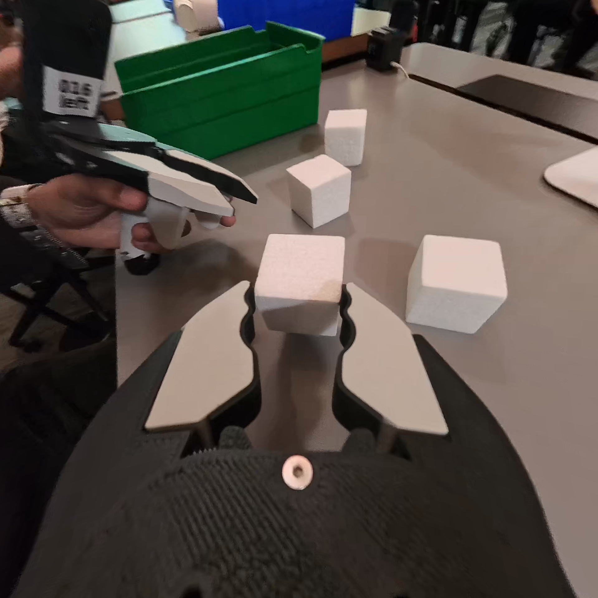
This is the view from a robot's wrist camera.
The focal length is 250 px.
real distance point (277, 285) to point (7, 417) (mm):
306
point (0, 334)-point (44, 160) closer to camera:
point (44, 160)
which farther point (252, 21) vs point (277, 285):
point (252, 21)
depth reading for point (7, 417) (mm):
237
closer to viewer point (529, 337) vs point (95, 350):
point (529, 337)
